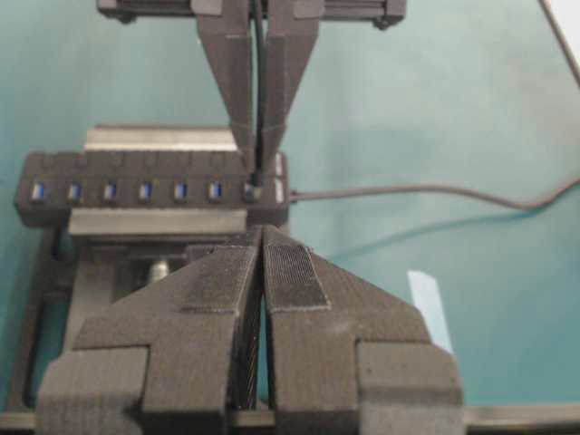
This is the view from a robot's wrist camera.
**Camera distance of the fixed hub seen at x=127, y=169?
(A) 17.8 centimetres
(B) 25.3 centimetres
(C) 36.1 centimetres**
C

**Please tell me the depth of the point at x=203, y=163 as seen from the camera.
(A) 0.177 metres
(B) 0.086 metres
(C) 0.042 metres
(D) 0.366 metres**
D

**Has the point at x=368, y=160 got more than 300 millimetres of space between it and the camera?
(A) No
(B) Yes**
B

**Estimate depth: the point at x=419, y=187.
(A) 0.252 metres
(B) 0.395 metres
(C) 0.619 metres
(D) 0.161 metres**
B

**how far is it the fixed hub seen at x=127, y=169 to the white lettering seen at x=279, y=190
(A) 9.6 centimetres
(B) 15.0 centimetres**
A

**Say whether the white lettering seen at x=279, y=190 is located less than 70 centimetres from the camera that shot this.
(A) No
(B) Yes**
B

